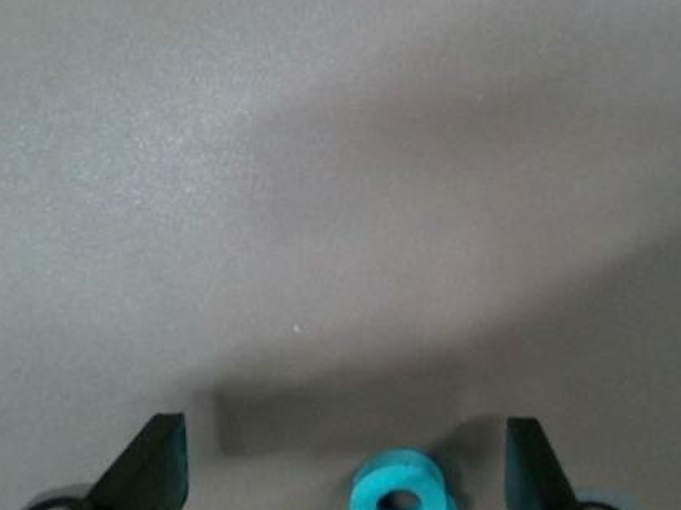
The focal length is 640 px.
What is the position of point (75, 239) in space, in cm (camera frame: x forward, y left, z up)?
(16.5, 6.5, 0.4)

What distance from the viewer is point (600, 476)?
160 millimetres

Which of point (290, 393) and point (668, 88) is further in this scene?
point (290, 393)

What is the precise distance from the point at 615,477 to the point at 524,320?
47 millimetres

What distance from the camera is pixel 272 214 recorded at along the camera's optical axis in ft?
0.51

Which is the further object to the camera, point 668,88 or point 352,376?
point 352,376

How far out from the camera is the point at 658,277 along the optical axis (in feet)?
0.48

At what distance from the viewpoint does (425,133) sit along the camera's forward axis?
148 mm

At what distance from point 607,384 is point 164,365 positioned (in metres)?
0.11

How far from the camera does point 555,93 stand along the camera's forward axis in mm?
142

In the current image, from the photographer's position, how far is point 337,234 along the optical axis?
15.6 cm

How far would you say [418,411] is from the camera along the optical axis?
16.2cm

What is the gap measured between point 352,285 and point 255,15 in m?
0.07

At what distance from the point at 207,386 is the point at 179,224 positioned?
0.04 m

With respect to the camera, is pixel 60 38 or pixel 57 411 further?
pixel 57 411

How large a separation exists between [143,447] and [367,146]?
0.08 metres

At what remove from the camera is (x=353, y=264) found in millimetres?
157

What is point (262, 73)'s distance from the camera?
0.15 meters

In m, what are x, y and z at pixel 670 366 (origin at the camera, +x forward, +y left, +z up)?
(0.152, -0.080, -0.027)

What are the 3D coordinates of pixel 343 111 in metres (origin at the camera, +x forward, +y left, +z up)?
(0.149, -0.001, 0.034)

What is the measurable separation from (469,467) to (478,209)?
6.6 centimetres
